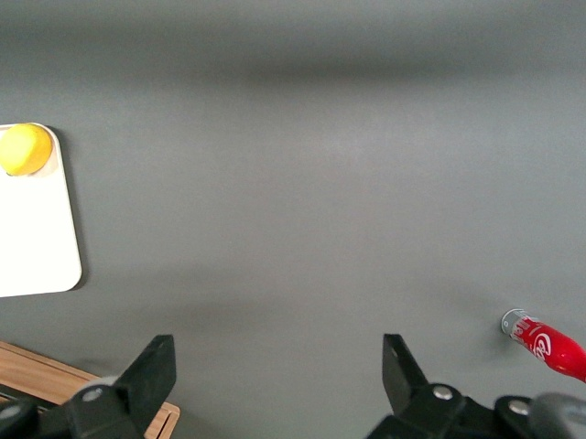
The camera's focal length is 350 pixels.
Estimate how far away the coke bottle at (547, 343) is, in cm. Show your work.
Actual span ≈ 5.3 cm
Endpoints: (538, 359), (556, 329)
Apparent span = √((556 - 538)² + (359 - 329)²) = 35 px
Distance from the camera = focal length · actual span / apparent span = 350 · 5.3 / 35 = 53.0 cm
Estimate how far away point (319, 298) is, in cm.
58.8
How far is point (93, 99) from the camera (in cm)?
53.8
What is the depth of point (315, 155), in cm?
55.9
